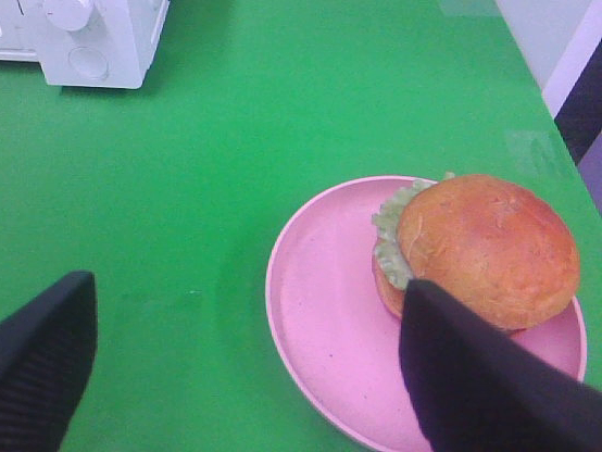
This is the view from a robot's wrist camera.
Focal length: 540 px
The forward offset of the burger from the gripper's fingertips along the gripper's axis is 6.8 in.
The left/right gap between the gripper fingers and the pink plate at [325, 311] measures 2.1 in right.
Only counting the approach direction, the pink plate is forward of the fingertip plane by 8.6 in.
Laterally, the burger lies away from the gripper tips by 5.3 in right.
